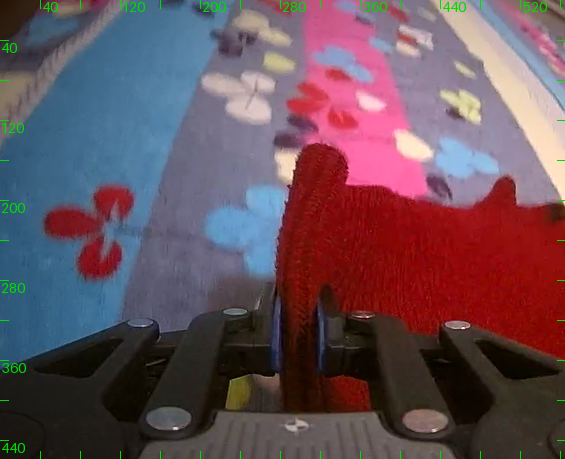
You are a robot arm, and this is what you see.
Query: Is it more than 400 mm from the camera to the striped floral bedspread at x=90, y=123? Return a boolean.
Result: False
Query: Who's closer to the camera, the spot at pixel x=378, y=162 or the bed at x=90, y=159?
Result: That's the bed at x=90, y=159.
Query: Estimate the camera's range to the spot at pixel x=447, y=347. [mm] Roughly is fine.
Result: The camera is 88 mm from the spot at pixel x=447, y=347.
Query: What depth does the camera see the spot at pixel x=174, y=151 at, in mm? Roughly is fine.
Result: Around 295 mm.
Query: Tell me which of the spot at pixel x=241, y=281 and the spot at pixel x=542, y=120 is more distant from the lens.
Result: The spot at pixel x=542, y=120 lies farther out.
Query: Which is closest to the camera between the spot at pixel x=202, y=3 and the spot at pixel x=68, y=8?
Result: That's the spot at pixel x=68, y=8.
